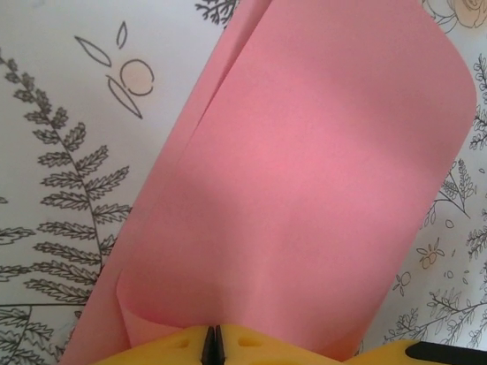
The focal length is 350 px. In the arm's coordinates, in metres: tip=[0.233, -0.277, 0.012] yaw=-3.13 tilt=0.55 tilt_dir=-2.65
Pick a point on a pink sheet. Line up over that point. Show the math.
Pink sheet: pixel (273, 221)
Spot straight below the gripper: (212, 337)
Gap right in the image ≈ 0.018 m
Gap up in the image ≈ 0.031 m
Image right, in the arm's axes = (cos(yaw), sin(yaw)) = (cos(-3.13), sin(-3.13)) = (-1.000, -0.012)
Image up, in the arm's axes = (-sin(yaw), cos(yaw)) = (0.012, -1.000)
Move = gap right × image right + gap up × image up = 0.018 × (-1.000, -0.012) + 0.031 × (0.012, -1.000) = (-0.018, -0.031) m
New position = tip + move = (0.233, -0.277) + (-0.018, -0.031) = (0.215, -0.308) m
Distance to move = √((-0.018)² + (-0.031)²) = 0.036 m
Lined up already (within 0.02 m)? 0.036 ≥ 0.02, so no
